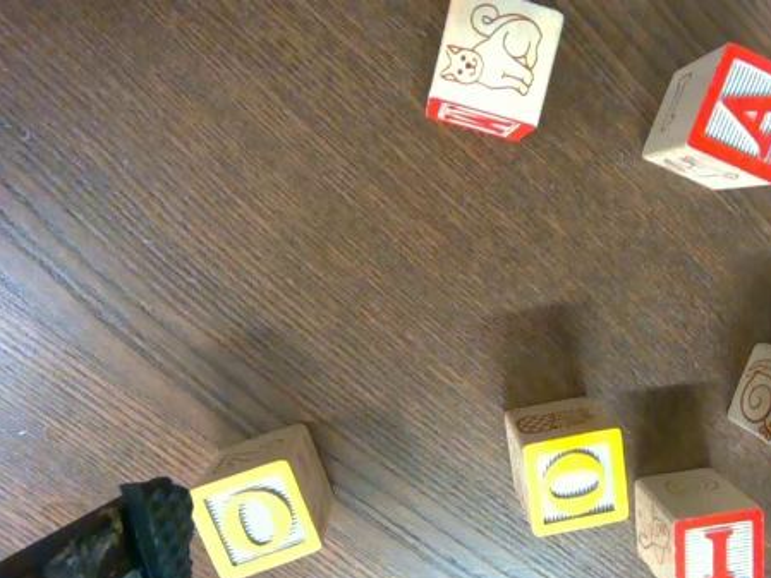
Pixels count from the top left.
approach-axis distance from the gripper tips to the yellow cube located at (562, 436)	0.06 m
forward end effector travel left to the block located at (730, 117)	0.10 m
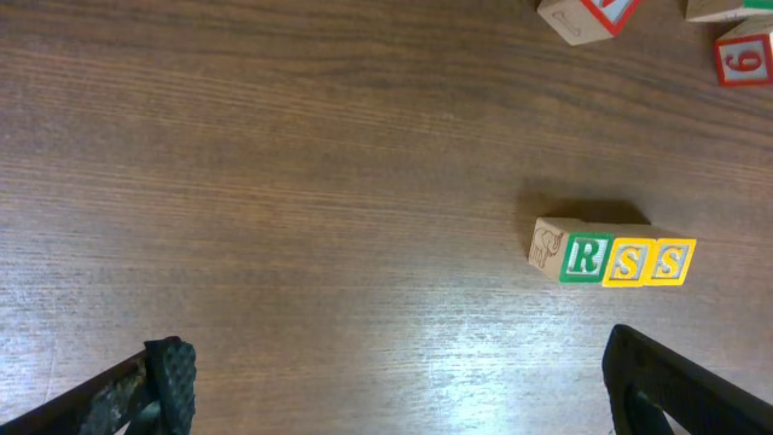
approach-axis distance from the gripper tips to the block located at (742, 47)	0.18 m
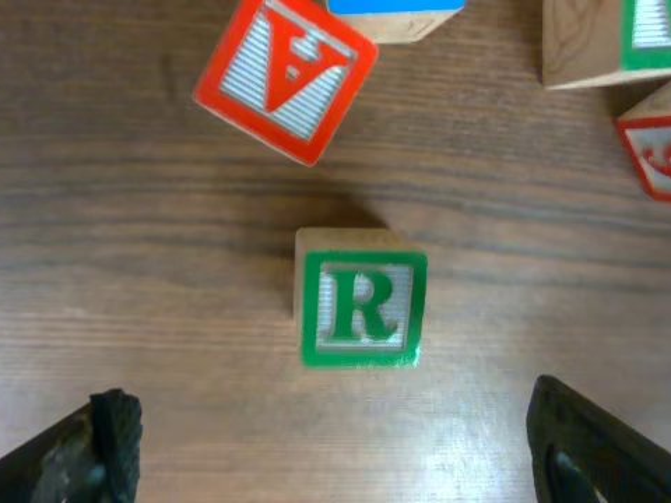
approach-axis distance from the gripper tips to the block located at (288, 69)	0.04 m
